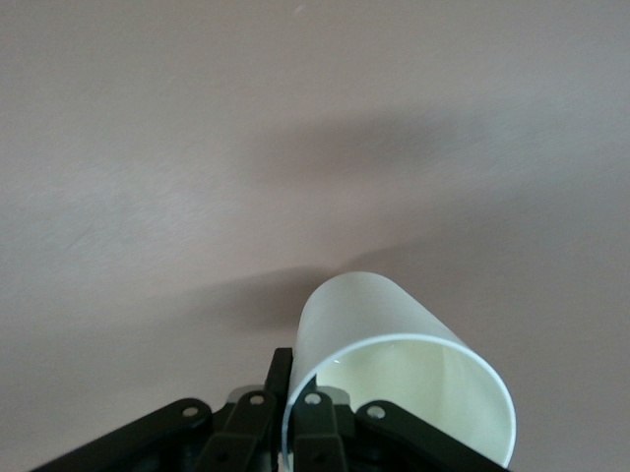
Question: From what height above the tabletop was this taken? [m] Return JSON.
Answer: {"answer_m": 0.220}

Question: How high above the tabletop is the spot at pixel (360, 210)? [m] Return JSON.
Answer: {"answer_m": 0.000}

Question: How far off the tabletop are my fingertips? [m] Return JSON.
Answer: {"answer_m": 0.067}

